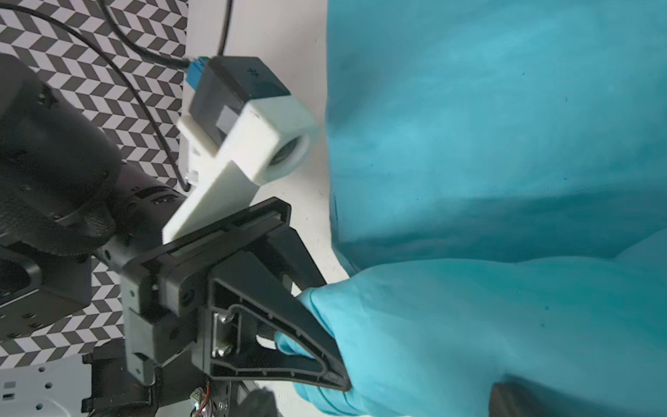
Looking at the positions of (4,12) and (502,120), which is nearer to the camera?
(502,120)

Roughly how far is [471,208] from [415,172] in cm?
3.3

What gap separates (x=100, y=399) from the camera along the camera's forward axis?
0.402 m

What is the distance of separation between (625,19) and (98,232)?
0.824 ft

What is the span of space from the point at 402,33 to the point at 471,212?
0.098 m

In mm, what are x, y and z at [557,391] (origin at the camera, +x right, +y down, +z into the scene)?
(50, 38, 80)

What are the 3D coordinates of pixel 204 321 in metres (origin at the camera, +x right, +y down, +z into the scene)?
(-0.060, 0.050, 0.177)

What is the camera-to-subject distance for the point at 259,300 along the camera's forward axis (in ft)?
0.531

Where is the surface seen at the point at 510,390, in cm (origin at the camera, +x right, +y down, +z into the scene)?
(4.1, 4.0, 8.5)

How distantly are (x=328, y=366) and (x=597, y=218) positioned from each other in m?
0.119

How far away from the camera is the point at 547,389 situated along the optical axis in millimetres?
81

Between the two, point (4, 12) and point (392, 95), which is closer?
point (392, 95)

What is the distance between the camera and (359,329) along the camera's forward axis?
128 mm

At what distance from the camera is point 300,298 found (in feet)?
0.553

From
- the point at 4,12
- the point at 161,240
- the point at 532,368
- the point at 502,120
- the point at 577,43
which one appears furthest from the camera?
the point at 4,12

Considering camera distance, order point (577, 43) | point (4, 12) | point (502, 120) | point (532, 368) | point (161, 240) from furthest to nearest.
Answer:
point (4, 12)
point (161, 240)
point (502, 120)
point (577, 43)
point (532, 368)

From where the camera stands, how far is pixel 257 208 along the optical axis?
20.1cm

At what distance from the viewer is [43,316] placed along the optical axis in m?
0.228

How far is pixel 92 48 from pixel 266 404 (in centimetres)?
70.8

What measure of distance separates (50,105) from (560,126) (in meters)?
0.222

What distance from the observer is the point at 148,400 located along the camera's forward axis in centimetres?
43.8

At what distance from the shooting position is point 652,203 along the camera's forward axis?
118 millimetres

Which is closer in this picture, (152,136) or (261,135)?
(261,135)
